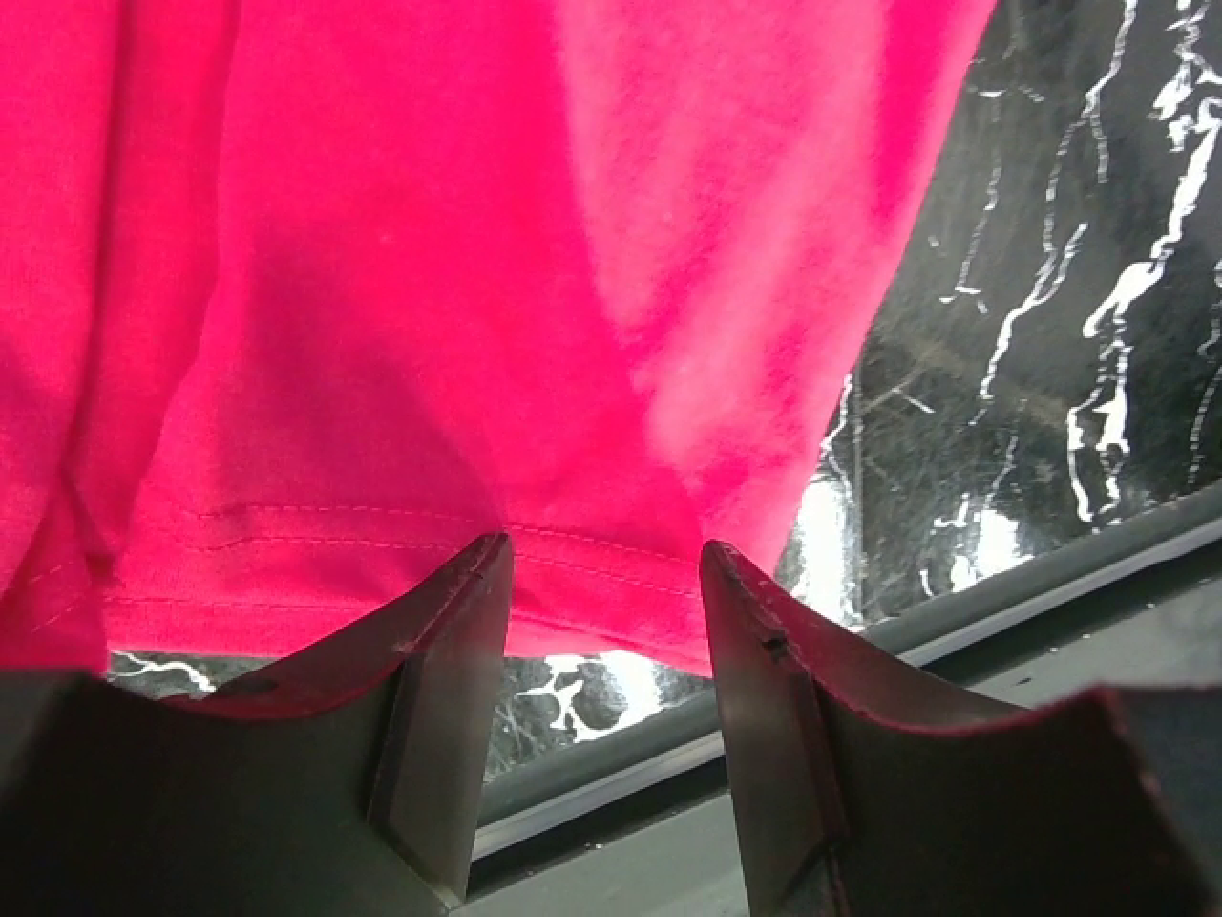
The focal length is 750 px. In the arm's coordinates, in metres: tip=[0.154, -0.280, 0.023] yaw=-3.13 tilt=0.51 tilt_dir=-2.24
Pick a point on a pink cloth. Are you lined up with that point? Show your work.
Pink cloth: pixel (379, 281)
Going straight down, the gripper lands at: (595, 546)
Gap right in the image: about -0.035 m
Gap up in the image: about 0.055 m
Image right, in the arm's axes = (cos(yaw), sin(yaw)) = (cos(-3.13), sin(-3.13)) = (-1.000, -0.012)
Image up, in the arm's axes = (-sin(yaw), cos(yaw)) = (0.012, -1.000)
Move = gap right * image right + gap up * image up = -0.035 * (-1.000, -0.012) + 0.055 * (0.012, -1.000) = (0.036, -0.055) m
Target = tip + move = (0.154, -0.280) + (0.036, -0.055) = (0.190, -0.335) m
Distance to move = sqrt(0.036^2 + (-0.055)^2) = 0.066 m
Lined up (within 0.02 m)? 0.066 >= 0.02, so no
